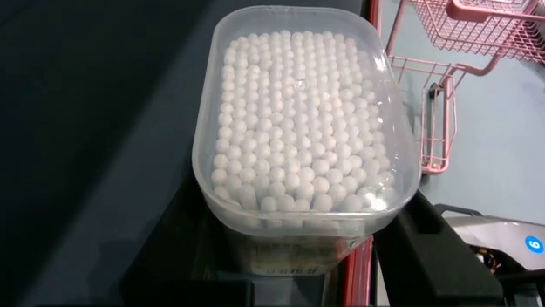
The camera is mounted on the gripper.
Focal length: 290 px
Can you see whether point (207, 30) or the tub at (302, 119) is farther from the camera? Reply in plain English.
Point (207, 30) is more distant.
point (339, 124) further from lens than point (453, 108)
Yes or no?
no
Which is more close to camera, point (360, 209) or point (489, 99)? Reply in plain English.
Point (360, 209), it seems.
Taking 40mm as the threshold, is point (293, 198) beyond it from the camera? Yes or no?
yes
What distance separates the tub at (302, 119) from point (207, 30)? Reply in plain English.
Approximately 181mm.
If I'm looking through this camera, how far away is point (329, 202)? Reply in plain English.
Roughly 82mm.
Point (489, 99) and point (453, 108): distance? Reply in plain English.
I get 292mm.
